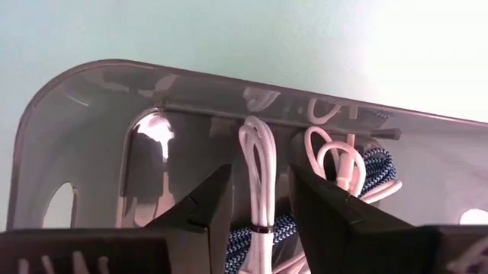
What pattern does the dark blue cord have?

The dark blue cord has a braided look with small light flecks.

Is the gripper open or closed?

The gripper is partly open, with a gap between its two dark fingers.

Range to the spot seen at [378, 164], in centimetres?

15.7 cm

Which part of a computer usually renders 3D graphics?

The graphics card (GPU)

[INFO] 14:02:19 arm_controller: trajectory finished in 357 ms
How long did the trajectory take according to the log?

The trajectory took 357 ms.

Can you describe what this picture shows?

Two dark gripper fingers reach into a translucent grey bin that holds bundled pale pink cables and a dark blue braided cord, on a pale surface.

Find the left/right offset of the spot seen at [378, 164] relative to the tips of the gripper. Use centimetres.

right by 7.6 cm

